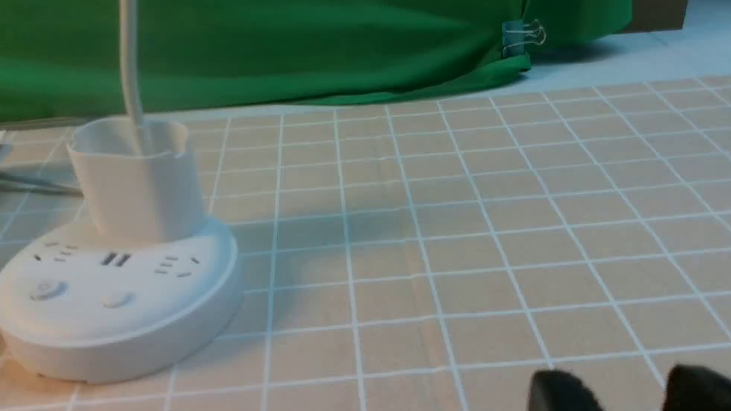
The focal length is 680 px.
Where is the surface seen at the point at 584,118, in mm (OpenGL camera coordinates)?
(184, 73, -575)

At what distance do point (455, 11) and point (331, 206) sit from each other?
0.809 ft

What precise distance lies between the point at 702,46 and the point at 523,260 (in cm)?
42.4

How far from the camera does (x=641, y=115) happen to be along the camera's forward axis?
57.6 centimetres

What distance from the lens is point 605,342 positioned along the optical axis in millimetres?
356

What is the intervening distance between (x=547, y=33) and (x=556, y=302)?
0.349m

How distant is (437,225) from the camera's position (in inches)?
17.79

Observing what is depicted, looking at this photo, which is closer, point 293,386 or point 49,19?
point 293,386

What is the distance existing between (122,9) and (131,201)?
10.1 centimetres

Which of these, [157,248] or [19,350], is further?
[157,248]

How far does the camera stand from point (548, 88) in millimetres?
629

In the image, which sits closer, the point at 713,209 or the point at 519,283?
the point at 519,283

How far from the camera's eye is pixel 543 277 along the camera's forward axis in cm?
40.1

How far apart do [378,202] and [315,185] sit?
5.3 centimetres

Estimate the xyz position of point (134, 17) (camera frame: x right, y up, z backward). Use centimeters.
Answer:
(-12.0, 9.8, -36.2)

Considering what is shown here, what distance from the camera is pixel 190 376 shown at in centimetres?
34.4

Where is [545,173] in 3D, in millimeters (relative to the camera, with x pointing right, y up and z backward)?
(133, 24, -503)

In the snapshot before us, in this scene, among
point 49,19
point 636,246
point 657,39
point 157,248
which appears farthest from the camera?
point 657,39

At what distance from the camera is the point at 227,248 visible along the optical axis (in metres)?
0.386

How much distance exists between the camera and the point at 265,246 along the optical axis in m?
0.439

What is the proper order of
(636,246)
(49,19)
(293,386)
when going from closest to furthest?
(293,386), (636,246), (49,19)

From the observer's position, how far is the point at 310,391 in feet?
1.093

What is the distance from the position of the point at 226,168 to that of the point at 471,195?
191mm
